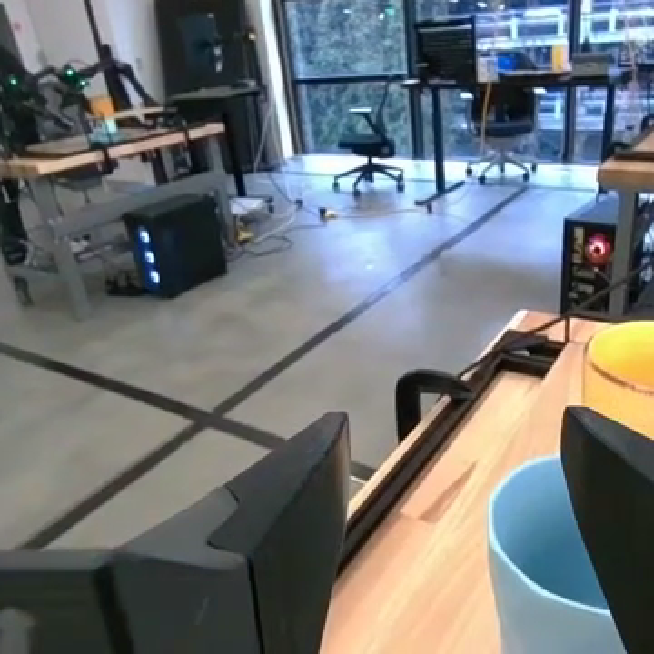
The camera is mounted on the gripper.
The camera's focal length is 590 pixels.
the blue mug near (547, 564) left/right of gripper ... right
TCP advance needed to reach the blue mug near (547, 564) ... 0.119 m
